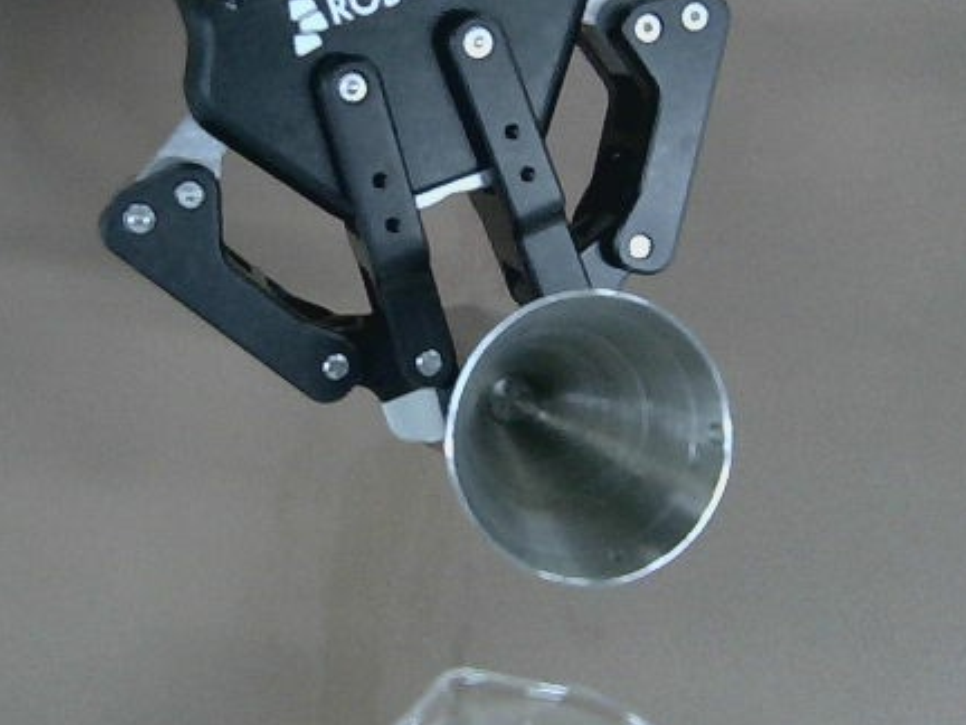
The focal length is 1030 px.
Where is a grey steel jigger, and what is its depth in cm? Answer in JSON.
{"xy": [589, 415], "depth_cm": 20.3}
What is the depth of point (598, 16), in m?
0.201
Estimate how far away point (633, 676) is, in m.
0.355
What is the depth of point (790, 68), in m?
0.398
